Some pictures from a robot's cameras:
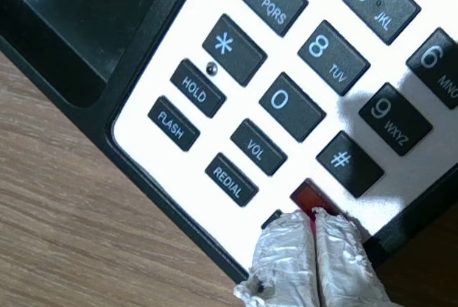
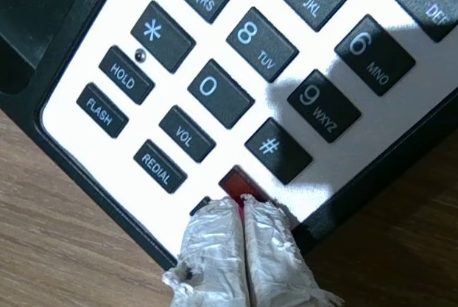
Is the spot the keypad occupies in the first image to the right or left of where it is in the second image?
right
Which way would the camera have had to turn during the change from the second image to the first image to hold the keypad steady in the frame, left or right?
right
